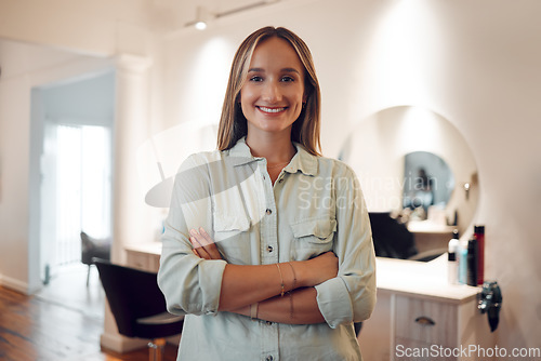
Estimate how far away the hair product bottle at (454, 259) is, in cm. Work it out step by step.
Edge pixels: (454, 229), (452, 284)
Real span ≈ 22.5 cm
Apparent span = sqrt((454 - 452)^2 + (284 - 229)^2) = 55 px
Focal length ≈ 490 px
Distance = focal length * real span / apparent span = 490 * 22.5 / 55 = 200.5 cm
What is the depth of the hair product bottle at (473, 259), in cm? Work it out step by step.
Edge pixels: (472, 238), (472, 285)
Real span ≈ 19.0 cm
Apparent span = 285 - 238 = 47 px
Distance = focal length * real span / apparent span = 490 * 19.0 / 47 = 198.1 cm
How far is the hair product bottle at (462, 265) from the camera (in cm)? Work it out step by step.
Edge pixels: (462, 240), (461, 284)
Real span ≈ 18.0 cm
Apparent span = sqrt((462 - 461)^2 + (284 - 240)^2) = 44 px
Distance = focal length * real span / apparent span = 490 * 18.0 / 44 = 200.5 cm
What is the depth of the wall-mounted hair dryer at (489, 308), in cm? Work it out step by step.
Edge pixels: (493, 281), (491, 332)
Real span ≈ 20.2 cm
Apparent span = sqrt((493 - 491)^2 + (332 - 281)^2) = 51 px
Distance = focal length * real span / apparent span = 490 * 20.2 / 51 = 194.1 cm
